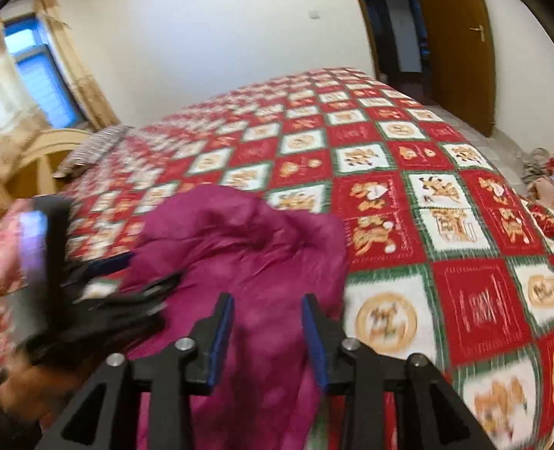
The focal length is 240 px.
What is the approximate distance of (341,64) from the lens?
5.637 feet

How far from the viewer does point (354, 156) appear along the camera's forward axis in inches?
13.16

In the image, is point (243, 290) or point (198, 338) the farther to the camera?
point (243, 290)

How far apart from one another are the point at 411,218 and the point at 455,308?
0.109 metres

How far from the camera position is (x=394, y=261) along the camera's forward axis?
19.6cm

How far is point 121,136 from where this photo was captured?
52.26 inches

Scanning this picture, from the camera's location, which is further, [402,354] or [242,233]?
[242,233]

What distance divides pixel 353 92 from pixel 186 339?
28.00 inches

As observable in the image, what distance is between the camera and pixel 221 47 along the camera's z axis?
1593 mm

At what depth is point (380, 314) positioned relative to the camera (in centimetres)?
16.7

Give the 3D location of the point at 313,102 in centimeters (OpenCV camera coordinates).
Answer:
(10.3, -33.8, 57.9)

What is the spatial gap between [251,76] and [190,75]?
1.848 feet

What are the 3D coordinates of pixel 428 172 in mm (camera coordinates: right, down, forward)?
(209, -75, 269)

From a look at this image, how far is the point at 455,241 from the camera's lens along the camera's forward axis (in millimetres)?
188

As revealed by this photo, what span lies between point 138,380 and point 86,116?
7.468 ft

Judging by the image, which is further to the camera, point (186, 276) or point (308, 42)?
point (308, 42)

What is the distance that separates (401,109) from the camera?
0.436 metres

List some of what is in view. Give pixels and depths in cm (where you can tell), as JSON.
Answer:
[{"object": "jacket", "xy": [248, 255], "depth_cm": 19.8}, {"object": "floor", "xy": [489, 147]}, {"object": "wooden headboard", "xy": [38, 160]}]
